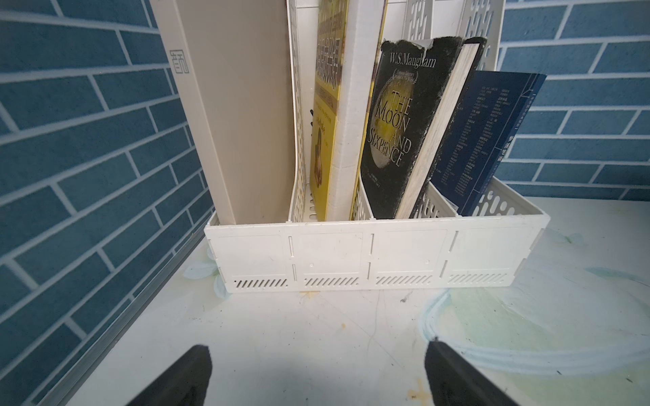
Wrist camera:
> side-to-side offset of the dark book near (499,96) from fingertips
right 0.200 m
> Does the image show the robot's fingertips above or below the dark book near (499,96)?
below
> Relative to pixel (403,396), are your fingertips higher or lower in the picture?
higher
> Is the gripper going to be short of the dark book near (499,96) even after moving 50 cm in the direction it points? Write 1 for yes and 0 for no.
0
